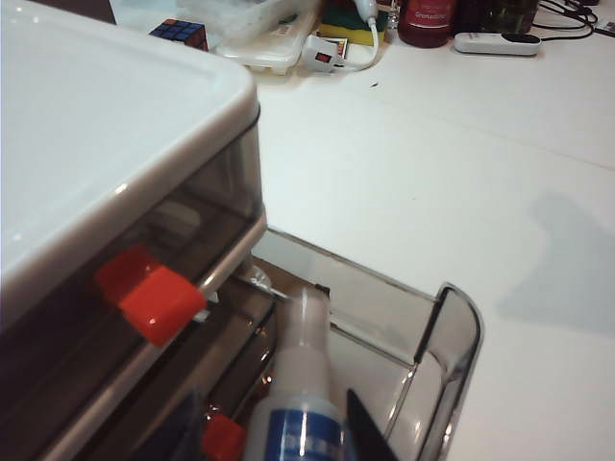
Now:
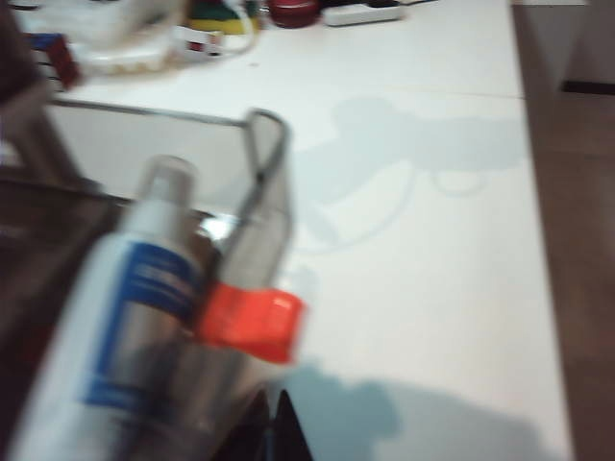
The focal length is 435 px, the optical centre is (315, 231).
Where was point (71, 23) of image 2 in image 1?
[213, 17]
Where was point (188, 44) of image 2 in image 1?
[317, 54]
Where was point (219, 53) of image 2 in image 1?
[343, 65]
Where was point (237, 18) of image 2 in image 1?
[368, 30]
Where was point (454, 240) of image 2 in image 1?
[557, 339]
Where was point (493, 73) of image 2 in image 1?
out of view
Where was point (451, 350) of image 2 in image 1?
out of view
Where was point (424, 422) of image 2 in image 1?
out of view
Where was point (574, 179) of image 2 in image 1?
out of view
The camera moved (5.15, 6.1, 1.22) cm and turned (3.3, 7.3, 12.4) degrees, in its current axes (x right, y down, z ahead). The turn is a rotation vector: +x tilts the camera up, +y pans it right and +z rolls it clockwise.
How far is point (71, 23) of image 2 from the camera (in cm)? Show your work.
In image 1: (213, 17)
Lens distortion: small
With the camera's turn undone = (213, 17) rotated by (-3.3, -7.3, -12.4) degrees = (114, 71)
Parallax in y = 71 - 23 = 48 px
Pixels from centre = 71 - 231 = -160 px
Depth = (focal length × move down - pixels from centre × move ahead) / parallax = (435 × 6.1 - (-160) × 1.22) / 48 = (2653.5 - (-195.2)) / 48 = 2848.7 / 48 = 59.3 cm
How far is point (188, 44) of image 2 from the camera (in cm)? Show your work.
In image 1: (317, 54)
Lens distortion: small
With the camera's turn undone = (317, 54) rotated by (-3.3, -7.3, -12.4) degrees = (227, 90)
Parallax in y = 90 - 44 = 46 px
Pixels from centre = 90 - 231 = -141 px
Depth = (focal length × move down - pixels from centre × move ahead) / parallax = (435 × 6.1 - (-141) × 1.22) / 46 = (2653.5 - (-172.02)) / 46 = 2825.52 / 46 = 61.4 cm
